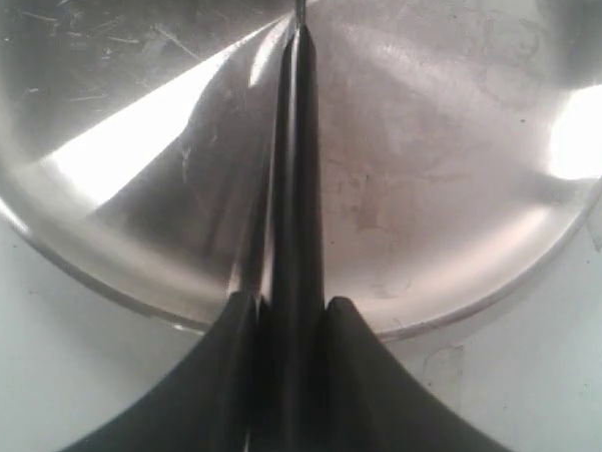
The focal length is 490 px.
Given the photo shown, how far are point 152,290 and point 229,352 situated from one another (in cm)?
7.1

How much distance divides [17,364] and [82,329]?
20 mm

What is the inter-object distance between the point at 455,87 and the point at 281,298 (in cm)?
12.0

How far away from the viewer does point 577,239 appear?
0.181 meters

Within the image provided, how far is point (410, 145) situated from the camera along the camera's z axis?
17.8 centimetres

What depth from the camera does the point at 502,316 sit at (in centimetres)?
16.9

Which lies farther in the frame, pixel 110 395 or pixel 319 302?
pixel 110 395

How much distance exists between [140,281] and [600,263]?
0.158m

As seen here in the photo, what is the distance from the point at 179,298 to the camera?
0.491 ft

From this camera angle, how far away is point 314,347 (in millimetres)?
93

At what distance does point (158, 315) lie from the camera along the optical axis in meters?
0.152

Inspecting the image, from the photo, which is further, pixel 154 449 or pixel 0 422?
pixel 0 422

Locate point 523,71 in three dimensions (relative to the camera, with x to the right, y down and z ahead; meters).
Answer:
(0.086, -0.060, 0.193)

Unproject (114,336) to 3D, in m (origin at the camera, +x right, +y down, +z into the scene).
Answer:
(-0.056, 0.033, 0.151)

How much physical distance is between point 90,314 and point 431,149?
127mm

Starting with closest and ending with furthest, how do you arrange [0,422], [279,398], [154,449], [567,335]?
1. [154,449]
2. [279,398]
3. [0,422]
4. [567,335]

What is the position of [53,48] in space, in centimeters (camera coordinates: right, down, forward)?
(-8.3, -5.9, 16.3)

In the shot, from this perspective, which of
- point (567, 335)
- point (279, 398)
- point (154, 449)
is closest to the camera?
point (154, 449)

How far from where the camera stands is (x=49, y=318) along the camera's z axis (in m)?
0.150

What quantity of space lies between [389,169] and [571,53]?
0.309ft

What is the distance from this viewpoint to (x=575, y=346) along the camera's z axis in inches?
6.69

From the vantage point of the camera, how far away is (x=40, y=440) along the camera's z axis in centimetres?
14.2

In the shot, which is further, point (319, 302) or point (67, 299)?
point (67, 299)
